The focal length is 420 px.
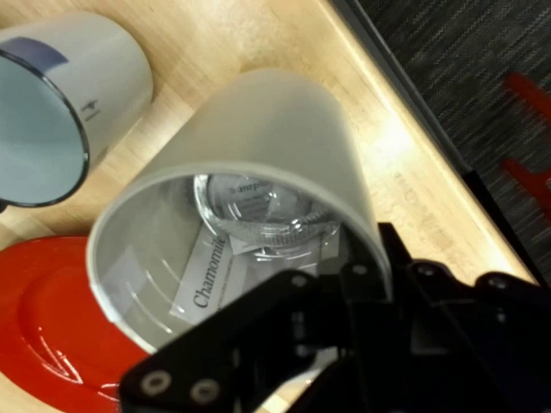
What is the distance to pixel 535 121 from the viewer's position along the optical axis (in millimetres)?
1221

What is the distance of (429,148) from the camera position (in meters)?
0.272

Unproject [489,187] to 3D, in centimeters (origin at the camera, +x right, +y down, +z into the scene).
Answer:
(70.1, -6.3, 134.8)

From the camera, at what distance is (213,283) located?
0.194 m

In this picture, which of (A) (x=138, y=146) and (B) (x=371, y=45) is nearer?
(A) (x=138, y=146)

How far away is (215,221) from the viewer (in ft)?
0.706

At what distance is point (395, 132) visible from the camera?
267mm

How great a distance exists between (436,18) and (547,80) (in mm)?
370

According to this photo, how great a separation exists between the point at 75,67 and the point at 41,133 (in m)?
0.072

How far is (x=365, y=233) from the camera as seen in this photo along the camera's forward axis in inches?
4.88

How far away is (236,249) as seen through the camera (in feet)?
0.695

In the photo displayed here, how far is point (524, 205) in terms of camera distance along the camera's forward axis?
53.89 inches

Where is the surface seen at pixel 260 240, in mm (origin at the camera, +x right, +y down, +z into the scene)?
(-7, 17, 213)

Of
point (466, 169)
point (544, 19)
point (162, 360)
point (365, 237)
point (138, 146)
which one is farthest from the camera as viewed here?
point (466, 169)

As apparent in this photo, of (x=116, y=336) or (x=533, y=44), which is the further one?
(x=533, y=44)

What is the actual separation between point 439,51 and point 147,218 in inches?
46.58

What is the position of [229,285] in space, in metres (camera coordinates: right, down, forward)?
(-0.021, 0.037, 0.197)

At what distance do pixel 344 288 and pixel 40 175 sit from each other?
171 millimetres

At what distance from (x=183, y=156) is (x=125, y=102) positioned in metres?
0.107

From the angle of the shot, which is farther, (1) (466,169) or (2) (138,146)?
(1) (466,169)

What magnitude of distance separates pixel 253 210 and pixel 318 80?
0.096m

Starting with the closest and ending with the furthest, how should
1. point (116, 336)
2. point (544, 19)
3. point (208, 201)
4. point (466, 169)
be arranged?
point (208, 201) < point (116, 336) < point (544, 19) < point (466, 169)

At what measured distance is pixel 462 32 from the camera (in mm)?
1118
